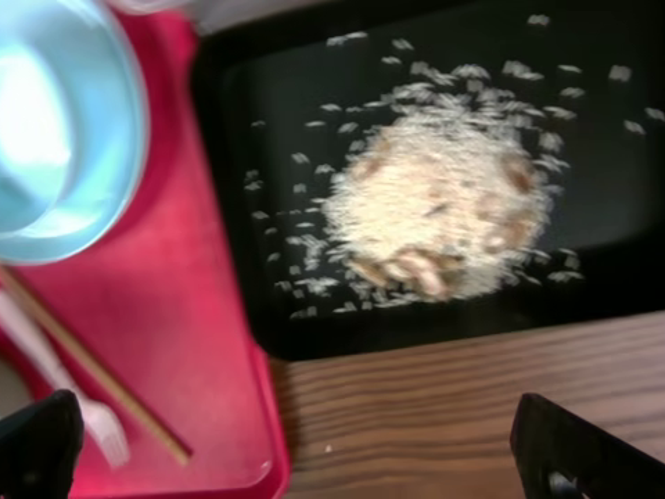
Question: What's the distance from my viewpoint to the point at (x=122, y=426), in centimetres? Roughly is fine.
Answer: Approx. 33 centimetres

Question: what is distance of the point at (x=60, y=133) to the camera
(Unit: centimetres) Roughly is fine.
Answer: Approx. 27 centimetres

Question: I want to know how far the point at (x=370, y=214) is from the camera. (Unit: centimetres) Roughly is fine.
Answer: Approx. 28 centimetres

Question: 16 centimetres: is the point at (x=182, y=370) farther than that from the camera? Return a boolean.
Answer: True

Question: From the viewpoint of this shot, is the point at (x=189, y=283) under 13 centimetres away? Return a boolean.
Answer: False

